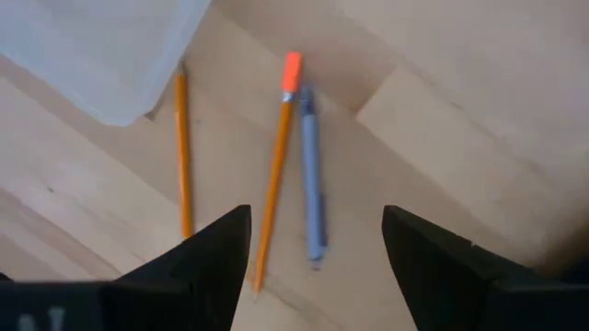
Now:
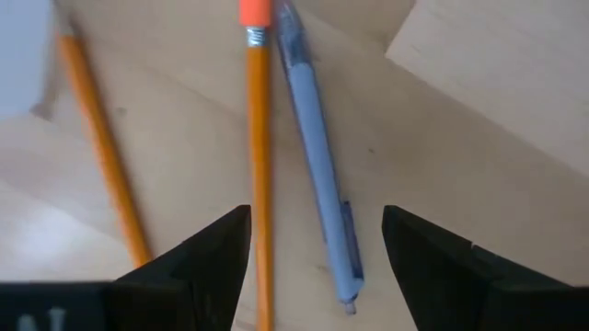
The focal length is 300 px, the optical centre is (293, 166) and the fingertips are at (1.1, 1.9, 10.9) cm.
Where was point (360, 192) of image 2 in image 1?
[332, 189]
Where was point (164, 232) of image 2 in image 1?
[205, 202]
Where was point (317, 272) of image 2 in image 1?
[296, 239]
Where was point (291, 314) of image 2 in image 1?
[277, 267]
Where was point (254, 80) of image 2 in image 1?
[282, 119]
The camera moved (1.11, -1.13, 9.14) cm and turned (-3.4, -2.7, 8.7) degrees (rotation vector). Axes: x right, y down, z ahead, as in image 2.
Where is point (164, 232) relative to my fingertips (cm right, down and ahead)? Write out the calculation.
Match in image 1: (205, 202)
Lens distortion: small
With the camera's turn undone = (205, 202) rotated by (3.4, 2.7, -8.7) degrees = (226, 195)
Shift in x = 226 - 164 = 62 px
Pixels from centre = 226 - 293 = -67 px
Depth = (focal length · move right - pixels from centre · move ahead) / shift = (300 · 1.11 - (-67) · 9.14) / 62 = (333 - (-612.38)) / 62 = 945.38 / 62 = 15.2 cm
Right of the camera = (x - centre x) · depth / focal length = (164 - 293) · 15.2 / 300 = -6.5 cm
Down from the camera = (y - centre y) · depth / focal length = (232 - 166) · 15.2 / 300 = 3.3 cm
Offset = (right, down, depth) - fingertips = (-6.5, 3.3, 15.2) - (1.1, 1.9, 10.9) = (-7.6, 1.4, 4.3) cm
If I closed now, would that point be between the fingertips? no
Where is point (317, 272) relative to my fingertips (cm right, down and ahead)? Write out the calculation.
Match in image 1: (296, 239)
Lens distortion: small
With the camera's turn undone = (296, 239) rotated by (3.4, 2.7, -8.7) degrees = (320, 218)
Shift in y = 218 - 272 = -54 px
Pixels from centre = 218 - 166 = 52 px
Depth = (focal length · move down - pixels from centre · move ahead) / shift = (300 · (-1.13) - 52 · 9.14) / (-54) = (-339 - 475.28) / (-54) = -814.28 / (-54) = 15.1 cm
Right of the camera = (x - centre x) · depth / focal length = (317 - 293) · 15.1 / 300 = 1.2 cm
Down from the camera = (y - centre y) · depth / focal length = (272 - 166) · 15.1 / 300 = 5.3 cm
Offset = (right, down, depth) - fingertips = (1.2, 5.3, 15.1) - (1.1, 1.9, 10.9) = (0.1, 3.4, 4.2) cm
If I closed now, would that point be between the fingertips? no
